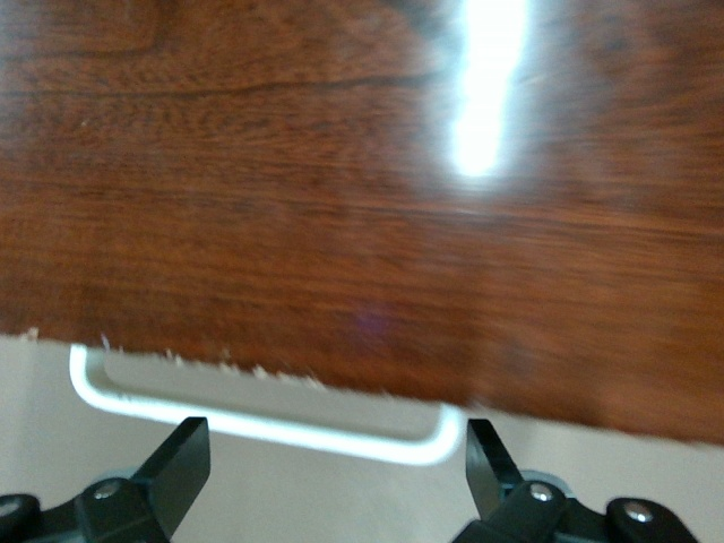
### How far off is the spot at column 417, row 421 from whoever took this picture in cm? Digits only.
20.2

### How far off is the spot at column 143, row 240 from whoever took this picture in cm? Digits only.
12.9

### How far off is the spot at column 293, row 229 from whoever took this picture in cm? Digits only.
12.7

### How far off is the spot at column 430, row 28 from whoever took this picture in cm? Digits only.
12.8

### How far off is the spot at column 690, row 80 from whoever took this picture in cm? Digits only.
12.3

